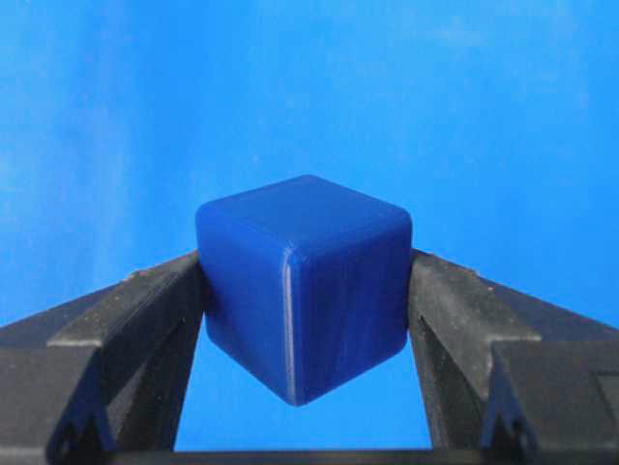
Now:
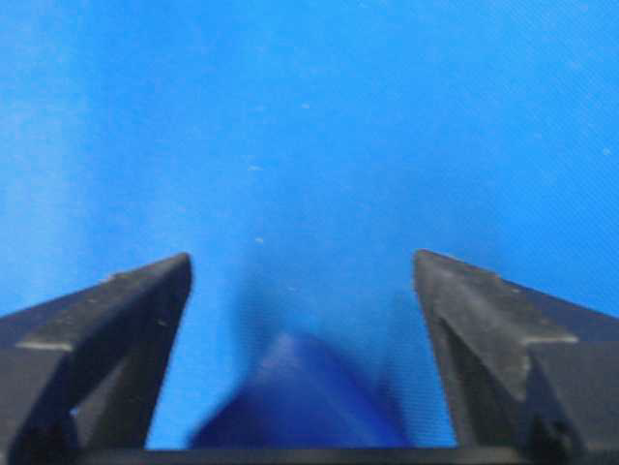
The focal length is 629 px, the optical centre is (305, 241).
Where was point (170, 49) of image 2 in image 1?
[207, 82]
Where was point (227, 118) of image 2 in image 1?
[244, 130]
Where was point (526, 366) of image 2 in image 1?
on the gripper
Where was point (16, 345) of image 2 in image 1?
on the gripper
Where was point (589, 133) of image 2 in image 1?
[468, 155]
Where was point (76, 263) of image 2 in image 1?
[139, 216]
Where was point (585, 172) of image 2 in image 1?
[464, 179]
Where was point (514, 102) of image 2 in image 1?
[424, 133]
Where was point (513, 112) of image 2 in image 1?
[423, 140]
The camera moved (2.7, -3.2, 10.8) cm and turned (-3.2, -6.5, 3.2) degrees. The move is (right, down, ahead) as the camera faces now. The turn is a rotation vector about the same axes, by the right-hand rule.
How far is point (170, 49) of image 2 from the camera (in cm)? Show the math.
Same point in image 1: (207, 82)
Lens distortion: small
Without the rotation = (207, 82) rotated by (3.2, 6.5, -3.2) degrees = (268, 50)
Parallax in x = 268 − 170 = 98 px
Pixels from centre = 268 − 305 = -37 px
Depth = (focal length × move right − pixels from centre × move ahead) / parallax = (629 × 2.7 − (-37) × 10.8) / 98 = (1698.3 − (-399.6)) / 98 = 2097.9 / 98 = 21.4 cm
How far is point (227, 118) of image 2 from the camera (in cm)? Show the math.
Same point in image 1: (244, 130)
Lens distortion: small
Without the rotation = (244, 130) rotated by (3.2, 6.5, -3.2) degrees = (308, 96)
Parallax in x = 308 − 227 = 81 px
Pixels from centre = 308 − 305 = 3 px
Depth = (focal length × move right − pixels from centre × move ahead) / parallax = (629 × 2.7 − 3 × 10.8) / 81 = (1698.3 − 32.4) / 81 = 1665.9 / 81 = 20.6 cm
